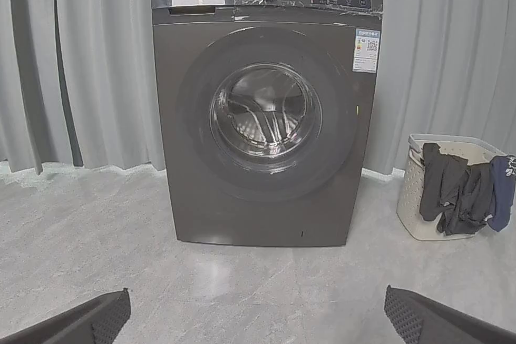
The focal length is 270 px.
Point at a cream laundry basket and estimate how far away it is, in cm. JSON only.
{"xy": [471, 149], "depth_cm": 98.6}
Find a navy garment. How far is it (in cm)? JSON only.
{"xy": [503, 166], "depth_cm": 74.6}
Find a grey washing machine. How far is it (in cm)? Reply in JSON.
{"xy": [268, 62], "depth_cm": 67.5}
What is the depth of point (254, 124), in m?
0.758
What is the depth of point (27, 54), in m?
1.086
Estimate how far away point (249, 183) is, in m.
0.807
